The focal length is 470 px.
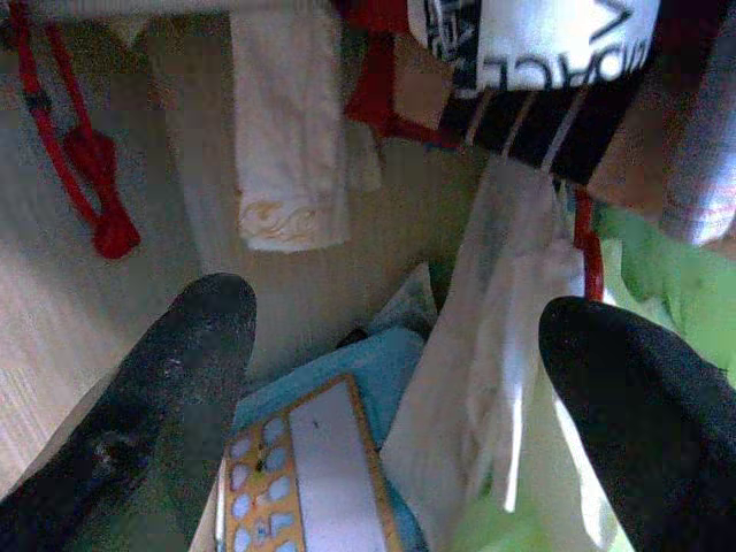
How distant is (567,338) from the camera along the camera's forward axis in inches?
3.62

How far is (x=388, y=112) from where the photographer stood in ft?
0.823

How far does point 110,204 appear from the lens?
36.2 cm

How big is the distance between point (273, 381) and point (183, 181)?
1.015ft

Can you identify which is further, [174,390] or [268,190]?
[268,190]

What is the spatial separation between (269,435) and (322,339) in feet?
0.463

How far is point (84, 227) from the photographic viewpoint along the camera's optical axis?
350 millimetres

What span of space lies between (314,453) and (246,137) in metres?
0.387

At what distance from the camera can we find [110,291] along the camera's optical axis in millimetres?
384

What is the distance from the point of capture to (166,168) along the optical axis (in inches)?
19.29

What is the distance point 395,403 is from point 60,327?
0.355 m

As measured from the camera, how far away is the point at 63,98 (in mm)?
329

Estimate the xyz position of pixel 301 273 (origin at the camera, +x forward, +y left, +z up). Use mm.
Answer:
(594, 87, 4)

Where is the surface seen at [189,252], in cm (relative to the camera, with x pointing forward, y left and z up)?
(54.2, 21.0, 2.7)

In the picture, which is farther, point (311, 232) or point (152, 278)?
point (152, 278)

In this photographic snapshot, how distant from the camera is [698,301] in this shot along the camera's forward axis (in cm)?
36.9

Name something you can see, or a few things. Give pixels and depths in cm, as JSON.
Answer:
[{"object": "white cloth", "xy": [289, 138], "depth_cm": 33.4}, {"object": "orange-framed board", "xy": [312, 472], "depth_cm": 54.7}]

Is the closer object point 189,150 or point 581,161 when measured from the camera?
point 581,161
